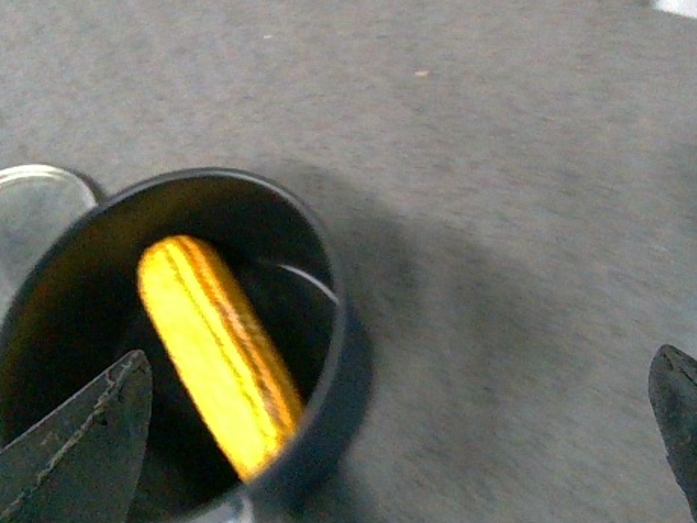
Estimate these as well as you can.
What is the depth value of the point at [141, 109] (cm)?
47cm.

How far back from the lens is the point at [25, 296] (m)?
0.29m.

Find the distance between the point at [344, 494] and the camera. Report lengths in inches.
12in.

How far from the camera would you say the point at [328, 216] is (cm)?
38cm.

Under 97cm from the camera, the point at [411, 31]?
Yes.

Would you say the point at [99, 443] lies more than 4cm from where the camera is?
Yes.

